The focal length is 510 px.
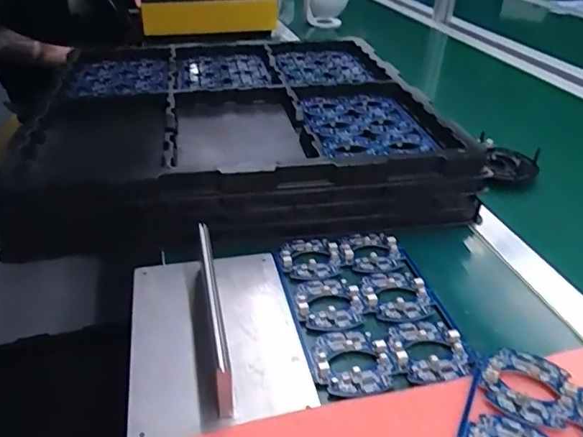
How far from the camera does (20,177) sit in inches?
19.25

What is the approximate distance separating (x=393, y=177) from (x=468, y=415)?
0.833 feet

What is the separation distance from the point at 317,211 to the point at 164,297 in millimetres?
186

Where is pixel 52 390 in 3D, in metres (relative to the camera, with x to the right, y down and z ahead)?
(-0.409, 0.294, 0.850)

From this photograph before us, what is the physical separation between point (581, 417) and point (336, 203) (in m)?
0.283

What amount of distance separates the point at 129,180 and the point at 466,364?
34.6 centimetres

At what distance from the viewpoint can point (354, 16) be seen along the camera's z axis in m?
1.438

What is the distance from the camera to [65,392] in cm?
84.3

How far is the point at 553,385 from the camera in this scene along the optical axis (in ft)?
1.299

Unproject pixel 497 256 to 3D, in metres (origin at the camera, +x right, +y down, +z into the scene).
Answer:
(0.240, 0.044, 0.614)

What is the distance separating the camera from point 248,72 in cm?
83.2

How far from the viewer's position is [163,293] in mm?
483

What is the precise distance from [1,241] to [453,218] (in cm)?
49.2

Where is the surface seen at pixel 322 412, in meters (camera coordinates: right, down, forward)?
(0.022, 0.137, 0.364)

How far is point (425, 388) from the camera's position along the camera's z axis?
393mm

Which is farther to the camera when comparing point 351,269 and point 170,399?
point 351,269

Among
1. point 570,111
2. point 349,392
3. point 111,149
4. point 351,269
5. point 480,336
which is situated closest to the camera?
point 349,392

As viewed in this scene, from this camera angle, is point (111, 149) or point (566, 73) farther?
point (566, 73)

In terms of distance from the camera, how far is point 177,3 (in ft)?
3.796

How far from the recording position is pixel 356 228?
581 mm

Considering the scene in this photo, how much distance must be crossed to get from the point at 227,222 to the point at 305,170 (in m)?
0.100

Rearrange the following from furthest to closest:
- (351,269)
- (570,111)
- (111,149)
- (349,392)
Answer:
(570,111) → (111,149) → (351,269) → (349,392)
